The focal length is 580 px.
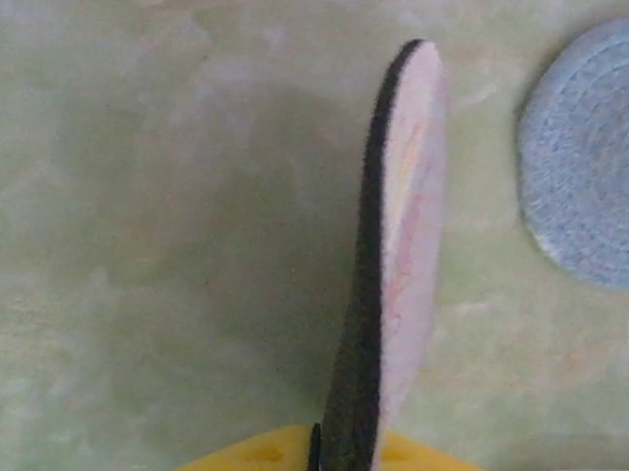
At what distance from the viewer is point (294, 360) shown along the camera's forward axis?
0.668 ft

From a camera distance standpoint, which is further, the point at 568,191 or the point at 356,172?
the point at 568,191

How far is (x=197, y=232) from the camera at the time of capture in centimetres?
18.3

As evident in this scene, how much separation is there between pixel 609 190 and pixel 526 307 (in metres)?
0.056

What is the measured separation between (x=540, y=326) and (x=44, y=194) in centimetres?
19.0

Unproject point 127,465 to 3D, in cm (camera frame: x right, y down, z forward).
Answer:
(-6.3, 7.7, 19.3)

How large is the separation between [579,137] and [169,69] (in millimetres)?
149

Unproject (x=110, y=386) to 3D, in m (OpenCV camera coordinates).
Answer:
(-0.065, 0.049, 0.185)

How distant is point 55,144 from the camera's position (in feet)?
0.543

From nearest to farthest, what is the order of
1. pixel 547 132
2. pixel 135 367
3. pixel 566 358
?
pixel 135 367
pixel 547 132
pixel 566 358

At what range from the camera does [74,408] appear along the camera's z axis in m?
0.183

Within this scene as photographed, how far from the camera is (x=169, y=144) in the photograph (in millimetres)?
175

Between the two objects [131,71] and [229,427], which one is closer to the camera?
[131,71]

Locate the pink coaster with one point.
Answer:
(401, 225)

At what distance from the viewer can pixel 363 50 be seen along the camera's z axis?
0.187 m

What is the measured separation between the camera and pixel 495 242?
0.220 metres

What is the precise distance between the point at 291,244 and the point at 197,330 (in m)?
0.042

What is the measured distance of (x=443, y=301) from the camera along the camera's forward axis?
218 mm
